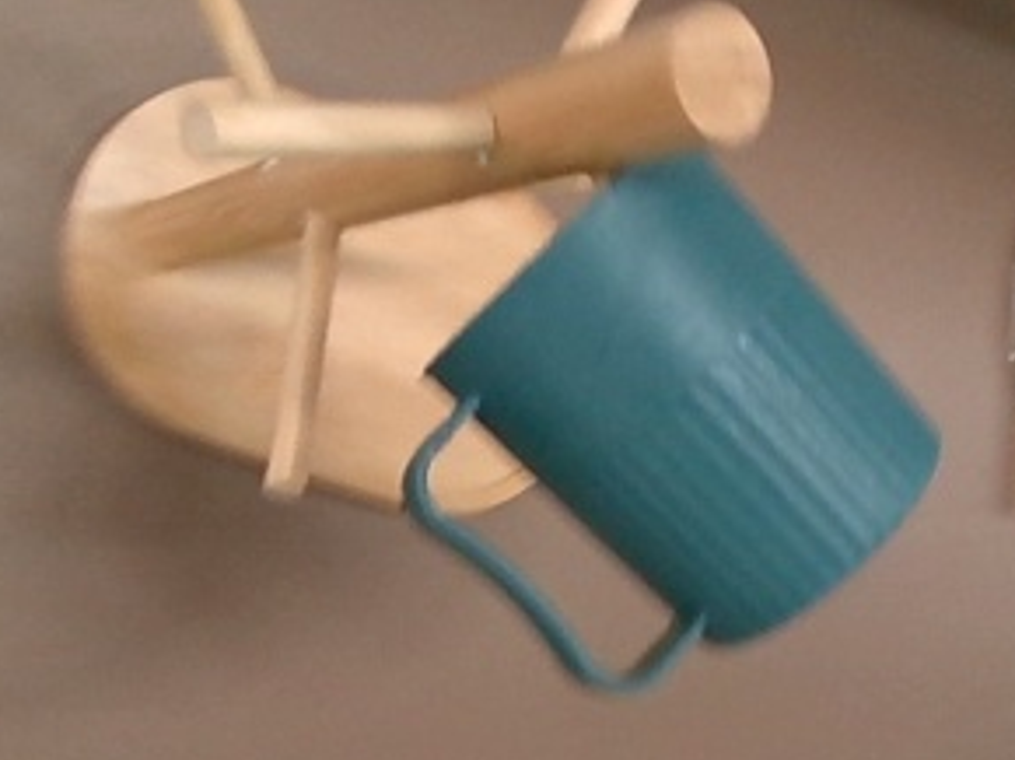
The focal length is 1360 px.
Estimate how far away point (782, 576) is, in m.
0.303
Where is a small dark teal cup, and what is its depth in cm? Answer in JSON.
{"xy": [673, 380], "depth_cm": 28.6}
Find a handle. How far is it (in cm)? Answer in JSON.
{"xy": [649, 670], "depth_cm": 33.3}
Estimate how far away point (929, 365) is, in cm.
73.1
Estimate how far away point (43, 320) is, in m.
0.457
